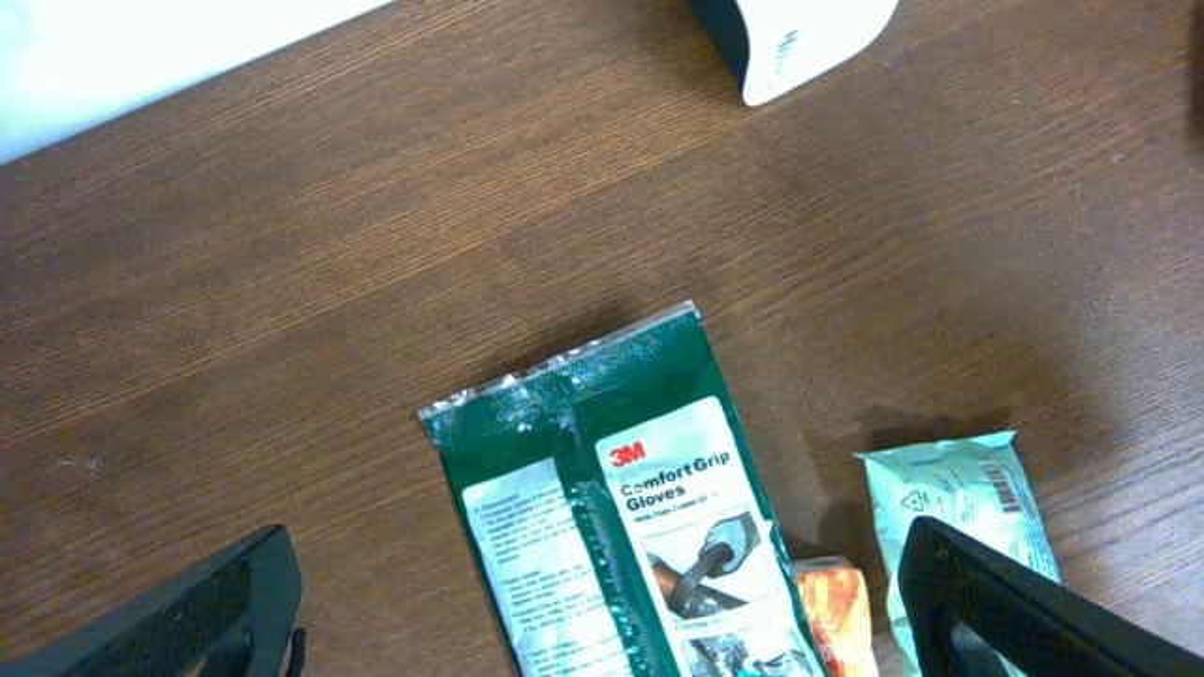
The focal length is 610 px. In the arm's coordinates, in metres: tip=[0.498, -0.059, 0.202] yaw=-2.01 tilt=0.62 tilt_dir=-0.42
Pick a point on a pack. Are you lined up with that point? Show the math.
Pack: at (612, 501)
Going straight down, the gripper lands at: (607, 483)
Gap right in the image: about 0.002 m
Gap up in the image: about -0.008 m
Image right, in the arm's axes = (cos(yaw), sin(yaw)) = (cos(-2.01), sin(-2.01)) = (-0.425, -0.905)
Image up, in the arm's axes = (-sin(yaw), cos(yaw)) = (0.905, -0.425)
Move = gap right * image right + gap up * image up = 0.002 * (-0.425, -0.905) + (-0.008) * (0.905, -0.425) = (-0.008, 0.002) m
Goal = tip + move = (0.498, -0.059) + (-0.008, 0.002) = (0.490, -0.057) m
Length of the move = sqrt((-0.008)^2 + 0.002^2) = 0.008 m
Lined up (within 0.02 m)? 0.008 < 0.02, so yes
